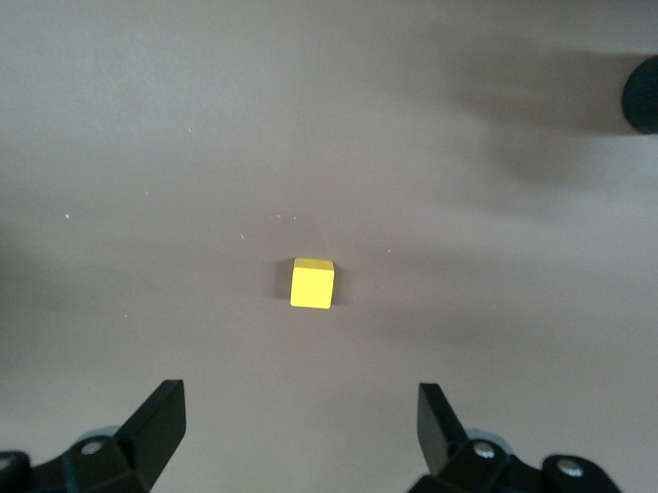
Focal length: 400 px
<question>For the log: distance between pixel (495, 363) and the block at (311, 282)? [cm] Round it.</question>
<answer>30 centimeters</answer>
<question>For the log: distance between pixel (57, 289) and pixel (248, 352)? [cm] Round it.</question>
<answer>26 centimeters</answer>
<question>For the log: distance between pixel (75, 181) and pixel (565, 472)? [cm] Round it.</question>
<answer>56 centimeters</answer>
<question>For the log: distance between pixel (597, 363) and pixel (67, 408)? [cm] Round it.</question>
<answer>77 centimeters</answer>
